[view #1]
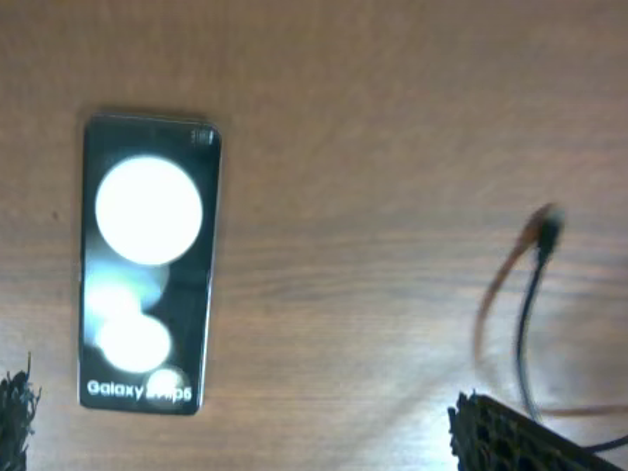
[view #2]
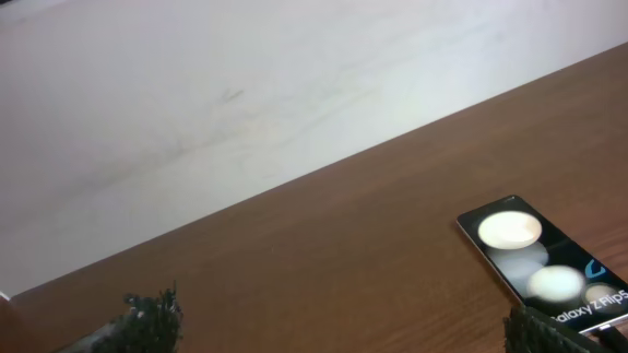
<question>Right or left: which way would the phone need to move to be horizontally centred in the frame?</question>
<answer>left</answer>
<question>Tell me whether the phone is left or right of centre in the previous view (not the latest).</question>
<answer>left</answer>
